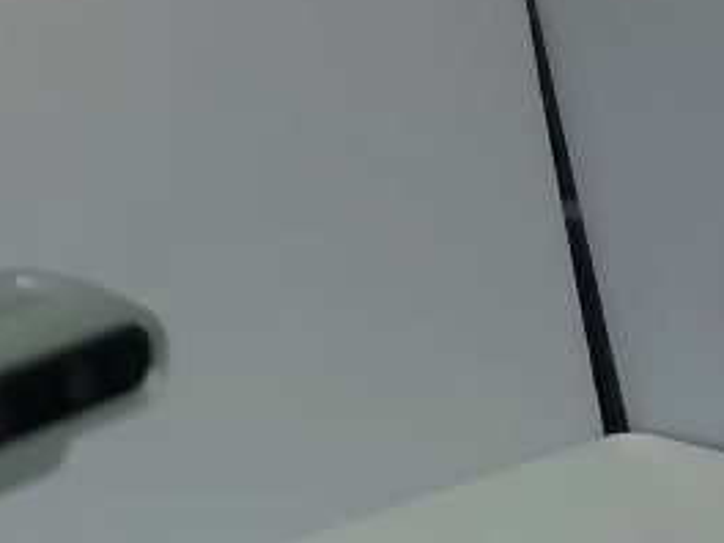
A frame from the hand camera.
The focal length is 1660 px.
how far away is the surface at (689, 478) from the camera in this shot
Use cm.
87.8 centimeters
Depth reading at the surface at (601, 511)? Use cm.
85.6 centimeters
What's the depth of the surface at (692, 253) in this frame? Use cm.
88.9 centimeters
